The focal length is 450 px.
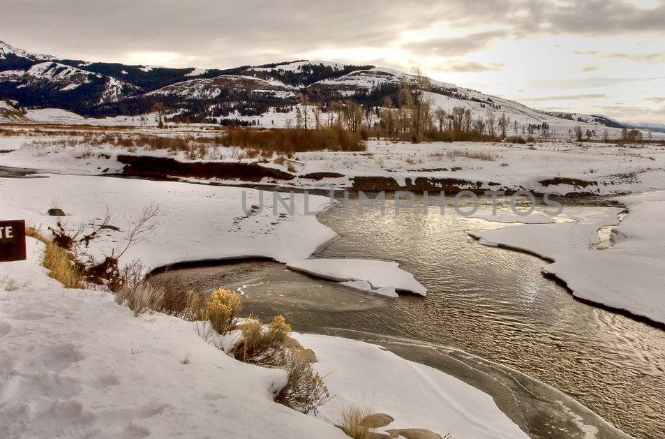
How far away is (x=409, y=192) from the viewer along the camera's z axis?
2689 cm

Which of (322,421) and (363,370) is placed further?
(363,370)

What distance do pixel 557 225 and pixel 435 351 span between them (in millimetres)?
11207

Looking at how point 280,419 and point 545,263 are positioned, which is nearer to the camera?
point 280,419

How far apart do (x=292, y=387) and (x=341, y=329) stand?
3.93 metres

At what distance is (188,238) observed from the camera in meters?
14.7

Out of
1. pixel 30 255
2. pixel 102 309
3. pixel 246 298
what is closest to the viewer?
pixel 102 309

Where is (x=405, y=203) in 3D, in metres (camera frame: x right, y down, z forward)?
(3.96, -0.86, 23.24)

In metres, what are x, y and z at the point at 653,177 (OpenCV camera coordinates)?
(21.72, -2.80, 27.26)

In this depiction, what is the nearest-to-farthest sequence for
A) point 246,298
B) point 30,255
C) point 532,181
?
point 30,255 < point 246,298 < point 532,181

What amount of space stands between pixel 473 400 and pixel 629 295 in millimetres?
6021

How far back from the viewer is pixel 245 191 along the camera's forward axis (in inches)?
861

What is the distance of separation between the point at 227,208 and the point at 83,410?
14023 millimetres

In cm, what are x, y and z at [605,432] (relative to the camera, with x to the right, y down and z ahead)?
(369, 286, 567)

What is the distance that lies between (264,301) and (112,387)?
6.33 metres

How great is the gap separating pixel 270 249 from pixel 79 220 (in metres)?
5.52

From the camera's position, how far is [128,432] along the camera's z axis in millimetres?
3477

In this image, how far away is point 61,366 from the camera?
427cm

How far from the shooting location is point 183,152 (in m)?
32.7

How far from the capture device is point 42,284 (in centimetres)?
666

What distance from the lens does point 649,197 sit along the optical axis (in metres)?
21.8

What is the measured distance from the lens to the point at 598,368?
7.17 meters

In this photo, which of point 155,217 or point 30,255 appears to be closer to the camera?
point 30,255
